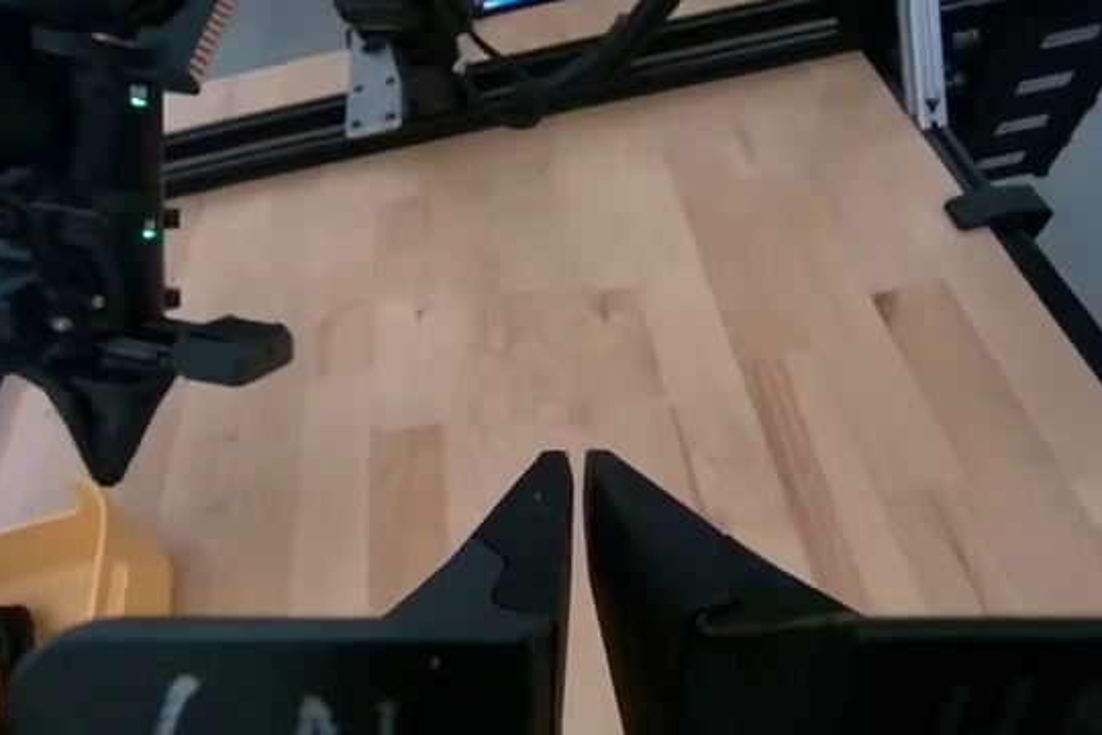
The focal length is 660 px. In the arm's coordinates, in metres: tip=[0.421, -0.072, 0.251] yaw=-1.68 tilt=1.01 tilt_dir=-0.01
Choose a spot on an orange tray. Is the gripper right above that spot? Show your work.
Orange tray: at (70, 564)
Spot straight below the gripper: below the picture
Gap right in the picture ≈ -0.321 m
Gap up in the picture ≈ 0.096 m
Picture right, in the arm's axes = (cos(yaw), sin(yaw)) = (cos(-1.68), sin(-1.68)) = (-0.109, -0.994)
Picture up, in the arm's axes = (-sin(yaw), cos(yaw)) = (0.994, -0.109)
Move = gap right × picture right + gap up × picture up = -0.321 × (-0.109, -0.994) + 0.096 × (0.994, -0.109) = (0.130, 0.309) m
Goal = tip + move = (0.421, -0.072) + (0.130, 0.309) = (0.551, 0.237) m
Distance to move = √(0.130² + 0.309²) = 0.335 m
Lined up (within 0.02 m)? 0.335 ≥ 0.02, so no
